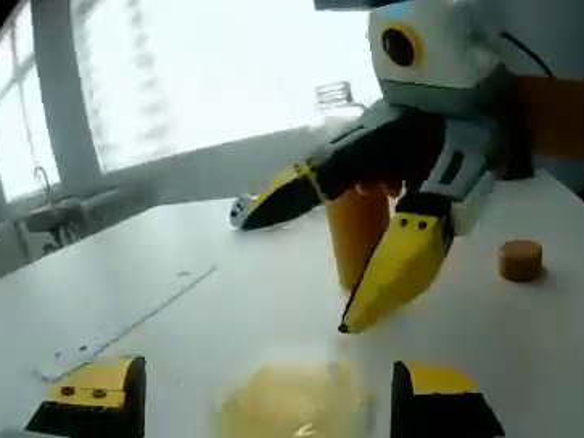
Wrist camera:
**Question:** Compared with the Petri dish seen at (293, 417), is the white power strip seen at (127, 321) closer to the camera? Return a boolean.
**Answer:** False

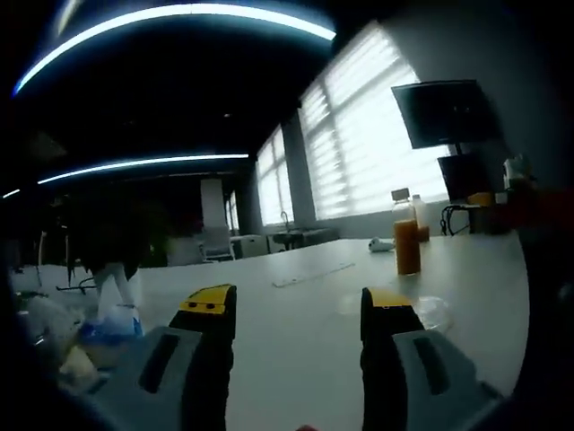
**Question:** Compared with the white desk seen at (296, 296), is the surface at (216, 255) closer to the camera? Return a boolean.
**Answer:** False

